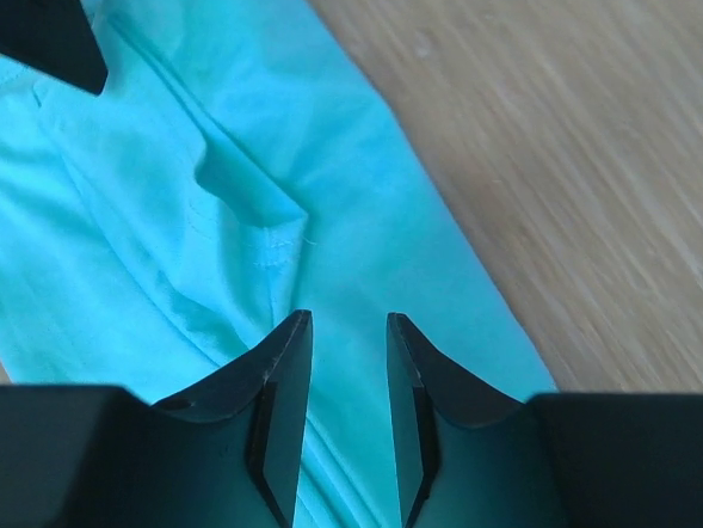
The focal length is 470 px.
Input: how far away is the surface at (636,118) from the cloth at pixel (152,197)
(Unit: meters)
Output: 0.211m.
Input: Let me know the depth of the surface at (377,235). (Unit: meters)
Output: 0.201m.
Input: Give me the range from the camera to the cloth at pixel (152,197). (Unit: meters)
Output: 0.203m.
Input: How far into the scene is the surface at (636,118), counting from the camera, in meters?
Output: 0.197m.
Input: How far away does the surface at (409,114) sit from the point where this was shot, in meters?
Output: 0.212m.
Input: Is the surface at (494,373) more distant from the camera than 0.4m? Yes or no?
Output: No.
